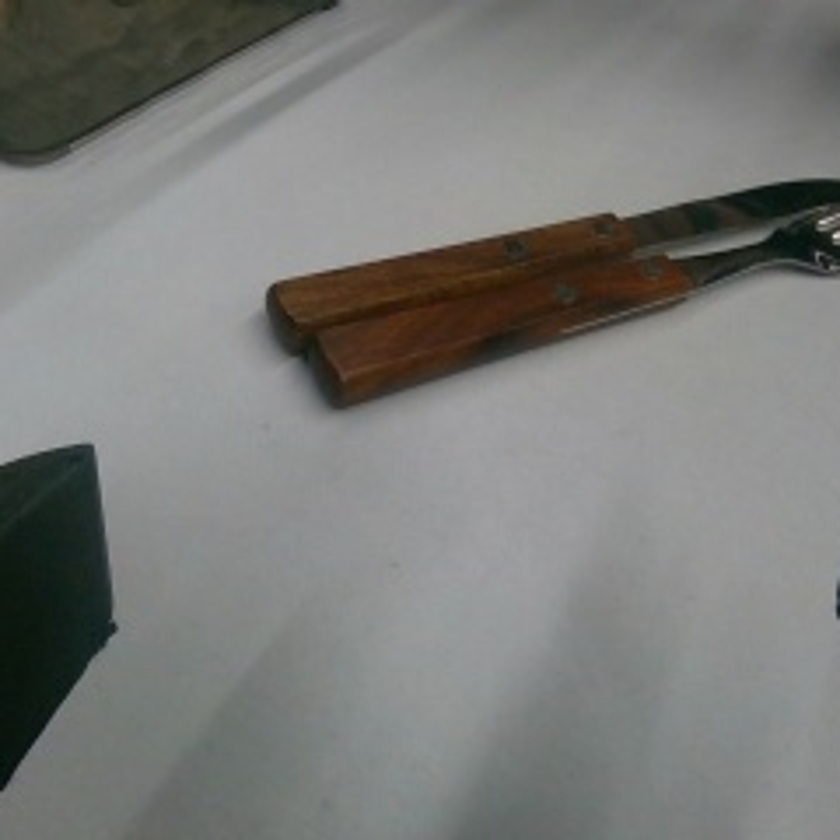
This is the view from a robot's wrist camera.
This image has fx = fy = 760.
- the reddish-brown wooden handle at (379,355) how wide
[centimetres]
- 1.5 cm.
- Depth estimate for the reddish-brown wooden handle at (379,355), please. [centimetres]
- 15.9 cm.
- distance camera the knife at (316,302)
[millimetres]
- 164 mm.
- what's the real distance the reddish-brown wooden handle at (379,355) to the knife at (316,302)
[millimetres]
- 19 mm.
